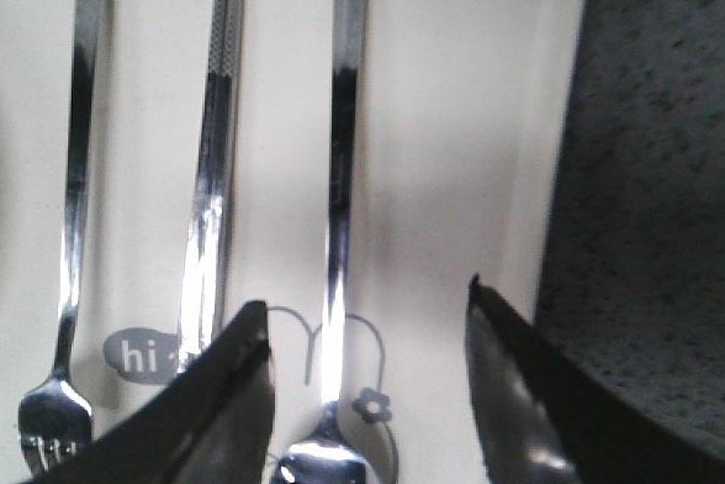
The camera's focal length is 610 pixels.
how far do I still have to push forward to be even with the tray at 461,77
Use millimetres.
About 76 millimetres, forward only.
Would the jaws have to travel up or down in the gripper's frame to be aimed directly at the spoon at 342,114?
It's up.
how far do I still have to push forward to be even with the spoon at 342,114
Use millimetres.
About 76 millimetres, forward only.
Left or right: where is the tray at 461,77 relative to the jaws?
My answer: right.
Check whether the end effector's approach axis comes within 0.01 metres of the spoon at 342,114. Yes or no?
no
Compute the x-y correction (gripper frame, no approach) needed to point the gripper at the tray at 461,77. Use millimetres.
Move the gripper 26 millimetres to the right and 35 millimetres up.
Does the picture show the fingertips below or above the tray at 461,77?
In the picture, the fingertips are below the tray at 461,77.
